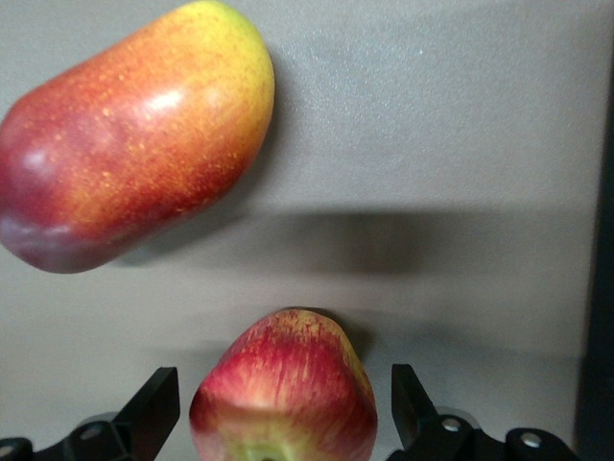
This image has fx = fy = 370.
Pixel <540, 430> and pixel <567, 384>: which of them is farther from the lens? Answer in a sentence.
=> Pixel <567, 384> lies farther out.
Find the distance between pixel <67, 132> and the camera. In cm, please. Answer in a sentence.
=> It's roughly 11 cm from the lens.
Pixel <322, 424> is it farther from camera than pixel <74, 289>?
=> no
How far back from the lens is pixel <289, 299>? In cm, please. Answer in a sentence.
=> The depth is 17 cm.
